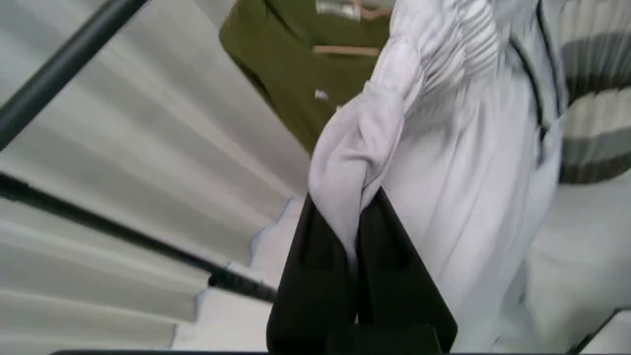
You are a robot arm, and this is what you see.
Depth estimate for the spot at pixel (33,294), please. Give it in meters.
Roughly 1.028 m
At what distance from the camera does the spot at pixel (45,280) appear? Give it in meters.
Roughly 1.058 m
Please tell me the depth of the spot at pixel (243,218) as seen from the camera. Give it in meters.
Roughly 1.483 m
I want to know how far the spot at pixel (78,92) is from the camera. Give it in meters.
Roughly 0.860 m
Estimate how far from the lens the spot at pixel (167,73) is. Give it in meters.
Roughly 0.947 m
